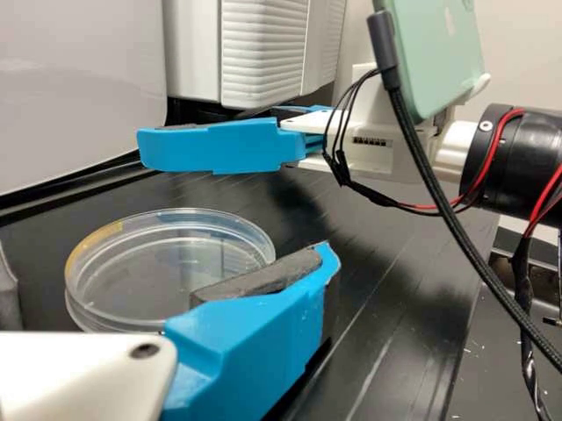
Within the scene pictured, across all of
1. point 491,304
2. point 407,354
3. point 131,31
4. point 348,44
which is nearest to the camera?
point 407,354

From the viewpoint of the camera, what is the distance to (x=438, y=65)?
0.563ft

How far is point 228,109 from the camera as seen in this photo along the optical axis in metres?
0.43

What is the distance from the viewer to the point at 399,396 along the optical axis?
5.68 inches

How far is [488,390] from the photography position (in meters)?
0.35

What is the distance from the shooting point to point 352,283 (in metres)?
0.21

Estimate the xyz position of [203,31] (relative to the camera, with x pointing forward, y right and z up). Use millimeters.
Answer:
(380, -71, 168)

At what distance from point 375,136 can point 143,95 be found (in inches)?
9.14

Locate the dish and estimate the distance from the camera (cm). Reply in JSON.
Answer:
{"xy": [176, 253], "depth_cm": 21.1}

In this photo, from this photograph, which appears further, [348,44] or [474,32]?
[348,44]

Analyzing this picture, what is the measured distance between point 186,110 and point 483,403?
40.4cm

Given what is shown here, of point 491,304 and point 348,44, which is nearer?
point 491,304

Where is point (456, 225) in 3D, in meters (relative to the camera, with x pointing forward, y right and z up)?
(0.145, 0.065, -0.007)

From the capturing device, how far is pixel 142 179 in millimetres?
327

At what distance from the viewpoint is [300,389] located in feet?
0.47

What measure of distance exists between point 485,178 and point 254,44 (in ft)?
0.86

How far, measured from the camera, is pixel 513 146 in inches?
7.20

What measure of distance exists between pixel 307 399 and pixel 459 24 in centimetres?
19.6
